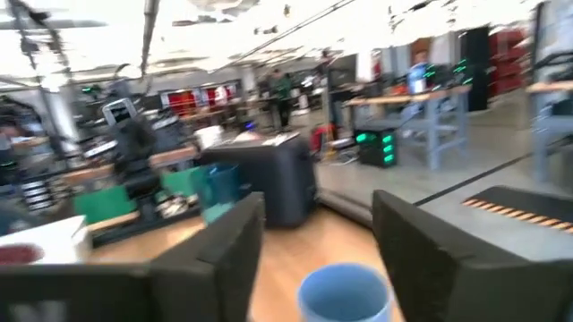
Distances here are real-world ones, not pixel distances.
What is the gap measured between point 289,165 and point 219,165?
0.443ft

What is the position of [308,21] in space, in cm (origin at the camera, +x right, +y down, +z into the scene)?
(40.6, -251.6, 530.9)

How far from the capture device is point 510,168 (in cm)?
292.6

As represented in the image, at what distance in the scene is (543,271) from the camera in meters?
0.042

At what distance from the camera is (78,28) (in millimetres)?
4322

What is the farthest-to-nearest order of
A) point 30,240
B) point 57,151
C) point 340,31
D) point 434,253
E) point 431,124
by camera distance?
point 340,31 → point 431,124 → point 57,151 → point 30,240 → point 434,253

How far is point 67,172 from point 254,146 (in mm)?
1821

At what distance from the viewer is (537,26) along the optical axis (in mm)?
3489

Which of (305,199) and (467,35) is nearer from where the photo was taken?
(305,199)

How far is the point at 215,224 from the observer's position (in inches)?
3.05

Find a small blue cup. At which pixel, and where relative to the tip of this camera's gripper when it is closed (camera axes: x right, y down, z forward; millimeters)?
[345,291], offset (47, 110, 172)

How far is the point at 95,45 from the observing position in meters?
4.523

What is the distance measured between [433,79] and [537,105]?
1.111 metres

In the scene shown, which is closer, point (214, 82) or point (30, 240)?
point (30, 240)

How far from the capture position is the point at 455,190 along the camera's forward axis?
8.828 ft

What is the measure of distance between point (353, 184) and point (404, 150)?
1.240 meters

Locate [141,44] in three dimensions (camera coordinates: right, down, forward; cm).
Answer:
(-241.1, -191.0, 479.8)

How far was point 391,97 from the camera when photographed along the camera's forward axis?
11.661 feet
